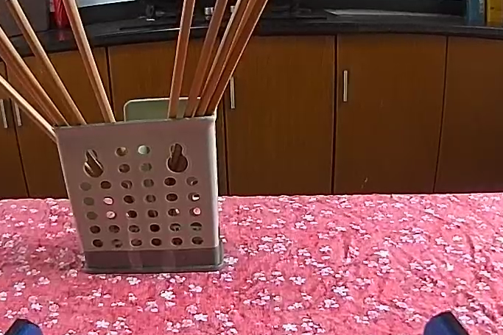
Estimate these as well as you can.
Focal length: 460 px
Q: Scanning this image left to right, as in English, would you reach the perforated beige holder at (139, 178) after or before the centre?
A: before
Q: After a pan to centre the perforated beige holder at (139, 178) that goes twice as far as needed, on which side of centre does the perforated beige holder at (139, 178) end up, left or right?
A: right
